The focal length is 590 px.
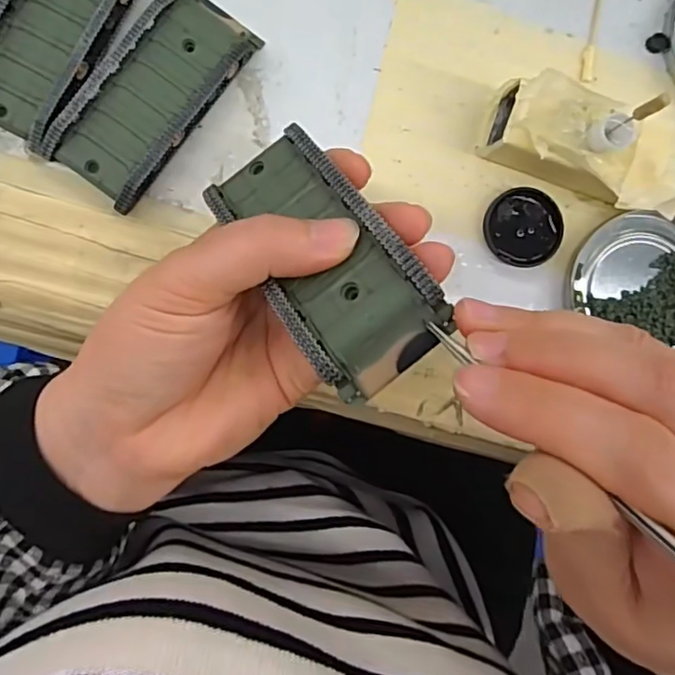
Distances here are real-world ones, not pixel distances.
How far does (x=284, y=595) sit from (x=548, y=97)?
0.218 metres

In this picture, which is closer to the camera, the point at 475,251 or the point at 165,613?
the point at 165,613

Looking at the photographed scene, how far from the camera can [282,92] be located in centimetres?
25.6

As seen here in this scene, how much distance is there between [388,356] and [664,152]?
16.1cm

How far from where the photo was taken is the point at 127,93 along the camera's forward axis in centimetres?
23.7

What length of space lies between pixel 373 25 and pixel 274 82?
5.4cm

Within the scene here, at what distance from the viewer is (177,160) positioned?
0.255 m

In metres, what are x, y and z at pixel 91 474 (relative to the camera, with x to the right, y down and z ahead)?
(-0.082, 0.043, 0.210)

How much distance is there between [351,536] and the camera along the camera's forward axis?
1.097ft

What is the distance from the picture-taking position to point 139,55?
235 millimetres

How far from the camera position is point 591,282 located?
27.9cm

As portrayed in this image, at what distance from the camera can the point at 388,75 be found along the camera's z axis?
0.260 meters

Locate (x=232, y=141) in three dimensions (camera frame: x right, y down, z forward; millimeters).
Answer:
(-48, -89, 257)

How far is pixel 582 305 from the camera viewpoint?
279mm

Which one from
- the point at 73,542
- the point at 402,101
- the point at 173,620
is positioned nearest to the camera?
the point at 173,620

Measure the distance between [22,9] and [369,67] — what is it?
15.1 centimetres

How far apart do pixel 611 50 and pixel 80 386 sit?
0.899 ft

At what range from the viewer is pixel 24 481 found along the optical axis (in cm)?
22.6

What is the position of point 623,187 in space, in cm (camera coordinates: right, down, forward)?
(12.0, -6.3, 24.1)

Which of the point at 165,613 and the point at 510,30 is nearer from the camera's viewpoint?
the point at 165,613

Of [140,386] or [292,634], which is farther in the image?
[292,634]

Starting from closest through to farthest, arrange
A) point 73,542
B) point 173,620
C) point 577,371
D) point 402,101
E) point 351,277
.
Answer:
point 577,371 → point 351,277 → point 173,620 → point 73,542 → point 402,101

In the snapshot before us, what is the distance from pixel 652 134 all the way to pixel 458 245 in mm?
94
